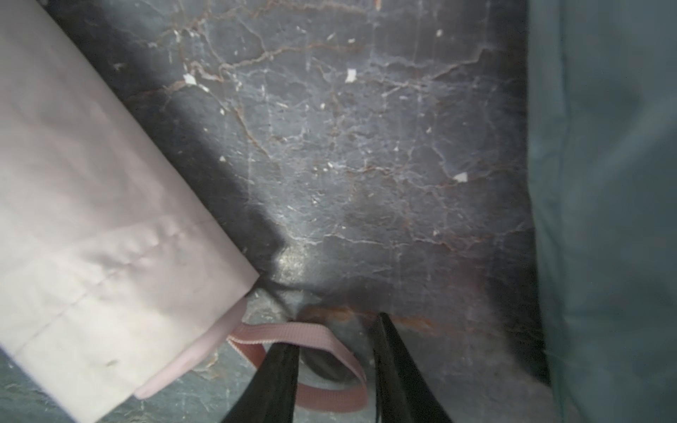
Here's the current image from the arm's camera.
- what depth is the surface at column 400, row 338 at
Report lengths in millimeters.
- Roughly 80 millimeters from the viewpoint.
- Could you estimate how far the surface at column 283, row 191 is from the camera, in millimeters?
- Roughly 96 millimeters from the viewpoint.
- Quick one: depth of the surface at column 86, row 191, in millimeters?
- 65 millimeters.
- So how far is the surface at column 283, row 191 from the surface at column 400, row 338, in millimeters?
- That's roughly 66 millimeters.
